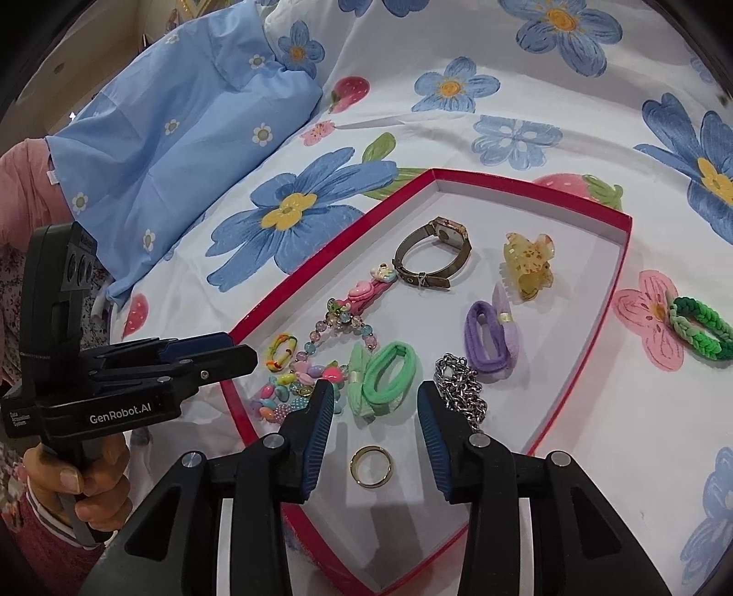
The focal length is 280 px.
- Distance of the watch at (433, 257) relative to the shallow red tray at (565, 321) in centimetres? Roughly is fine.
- I get 11cm.
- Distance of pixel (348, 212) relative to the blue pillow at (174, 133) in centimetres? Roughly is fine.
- I get 60cm.
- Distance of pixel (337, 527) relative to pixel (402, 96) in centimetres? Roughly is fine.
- I get 56cm.
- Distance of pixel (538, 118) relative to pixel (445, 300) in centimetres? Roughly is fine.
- I get 30cm.
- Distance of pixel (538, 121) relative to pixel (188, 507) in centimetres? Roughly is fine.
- I get 42cm.
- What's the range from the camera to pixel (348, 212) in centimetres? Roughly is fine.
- Estimated at 28cm.
